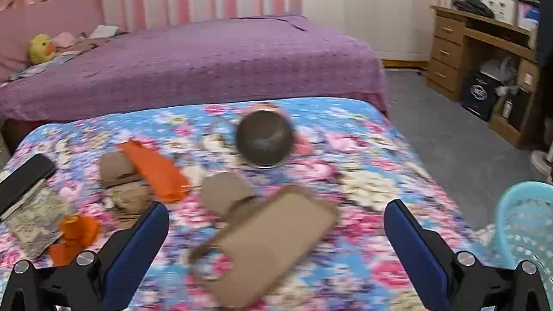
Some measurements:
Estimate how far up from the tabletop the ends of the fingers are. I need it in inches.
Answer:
4.4 inches
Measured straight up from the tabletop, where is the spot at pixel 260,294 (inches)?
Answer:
0.0 inches
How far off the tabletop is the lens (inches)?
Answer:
8.2 inches
